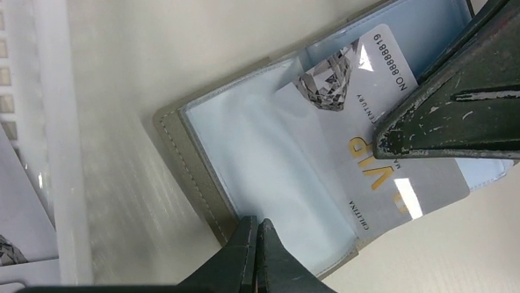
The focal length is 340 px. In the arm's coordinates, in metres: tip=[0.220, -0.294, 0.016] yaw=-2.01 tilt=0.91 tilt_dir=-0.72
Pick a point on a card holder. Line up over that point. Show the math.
Card holder: at (257, 166)
Going straight down, the gripper lands at: (250, 225)
Offset right in the picture ≈ 0.001 m
Offset up in the picture ≈ 0.027 m
Picture right, in the arm's axes = (cos(yaw), sin(yaw)) = (cos(-2.01), sin(-2.01)) = (-0.425, -0.905)
Picture up, in the arm's axes = (-sin(yaw), cos(yaw)) = (0.905, -0.425)
Move = offset right × picture right + offset up × picture up = 0.001 × (-0.425, -0.905) + 0.027 × (0.905, -0.425) = (0.024, -0.012) m
Goal = tip + move = (0.220, -0.294) + (0.024, -0.012) = (0.244, -0.306) m
Distance to move = √(0.024² + (-0.012)²) = 0.027 m
Already lined up (within 0.02 m)? 0.027 ≥ 0.02, so no
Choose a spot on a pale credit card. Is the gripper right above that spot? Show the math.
Pale credit card: at (368, 160)
Going straight down, the gripper lands at: (250, 225)
Offset right in the picture ≈ 0.046 m
Offset up in the picture ≈ 0.029 m
Picture right, in the arm's axes = (cos(yaw), sin(yaw)) = (cos(-2.01), sin(-2.01)) = (-0.425, -0.905)
Picture up, in the arm's axes = (-sin(yaw), cos(yaw)) = (0.905, -0.425)
Move = offset right × picture right + offset up × picture up = 0.046 × (-0.425, -0.905) + 0.029 × (0.905, -0.425) = (0.007, -0.054) m
Goal = tip + move = (0.220, -0.294) + (0.007, -0.054) = (0.227, -0.348) m
Distance to move = √(0.007² + (-0.054)²) = 0.054 m
Lined up (within 0.02 m)? 0.054 ≥ 0.02, so no
